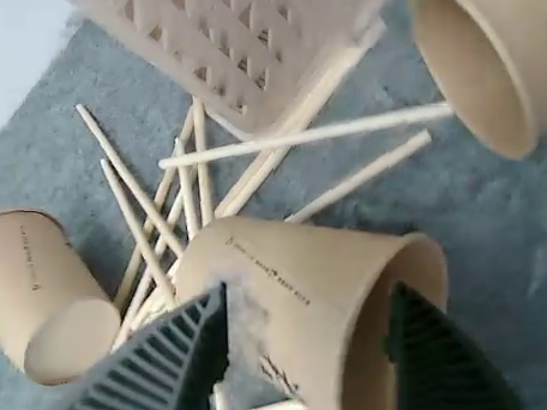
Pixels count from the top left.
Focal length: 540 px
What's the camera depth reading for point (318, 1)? approx. 0.25 m
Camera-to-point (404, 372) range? approx. 0.10 m
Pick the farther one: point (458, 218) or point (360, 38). point (360, 38)
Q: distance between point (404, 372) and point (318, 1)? approx. 0.20 m
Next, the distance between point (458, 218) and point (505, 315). approx. 0.04 m
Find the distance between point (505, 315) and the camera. approx. 0.19 m
